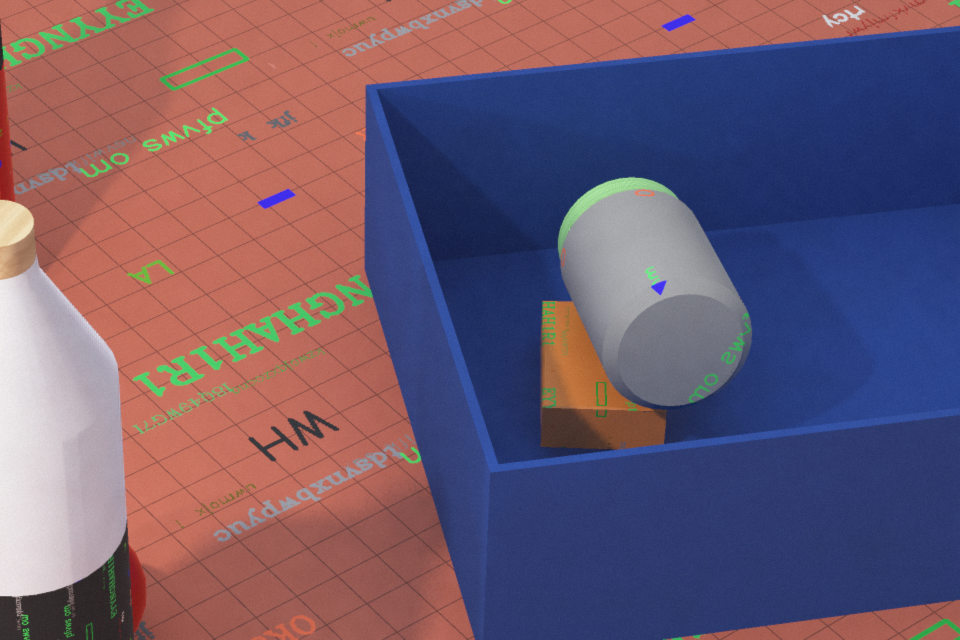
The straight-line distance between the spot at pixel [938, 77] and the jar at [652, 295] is 0.27m.
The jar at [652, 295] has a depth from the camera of 1.50m.
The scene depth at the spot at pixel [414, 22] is 1.87m.
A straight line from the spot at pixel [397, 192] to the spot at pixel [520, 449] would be 0.14m long.
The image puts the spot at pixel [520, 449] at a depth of 1.58m.
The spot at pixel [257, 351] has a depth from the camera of 1.63m.
